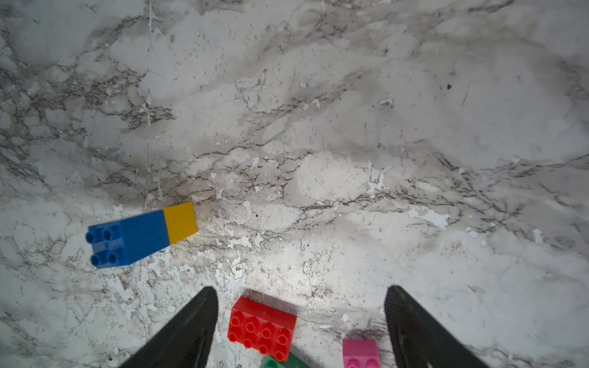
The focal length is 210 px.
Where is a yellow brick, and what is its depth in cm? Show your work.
Location: (181, 217)
Opposite edges: (177, 205), (184, 238)
Size in pixels = sqrt((184 - 177)^2 + (238 - 205)^2) = 34 px
Actual size: about 3.1 cm
Distance = focal length * actual size / size in pixels = 210 * 3.1 / 34 = 19.1 cm
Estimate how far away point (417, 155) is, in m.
0.180
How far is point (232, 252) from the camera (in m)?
0.220
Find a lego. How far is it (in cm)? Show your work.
Location: (260, 326)
Opposite edges: (230, 317), (291, 340)
Size in pixels = sqrt((291 - 230)^2 + (340 - 317)^2) = 65 px
Actual size: about 6.2 cm
Distance = focal length * actual size / size in pixels = 210 * 6.2 / 65 = 20.0 cm
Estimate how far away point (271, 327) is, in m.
0.197
